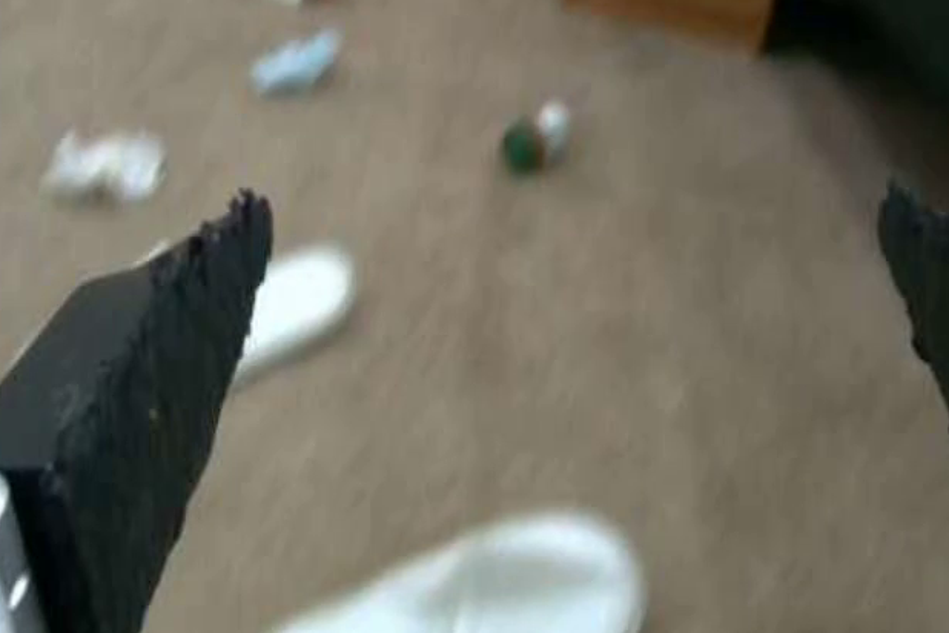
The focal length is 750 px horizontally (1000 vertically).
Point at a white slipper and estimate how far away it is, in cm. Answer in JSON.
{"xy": [519, 613], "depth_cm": 48.5}
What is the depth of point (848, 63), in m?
1.496
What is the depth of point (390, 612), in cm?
47.8
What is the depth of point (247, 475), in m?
0.556
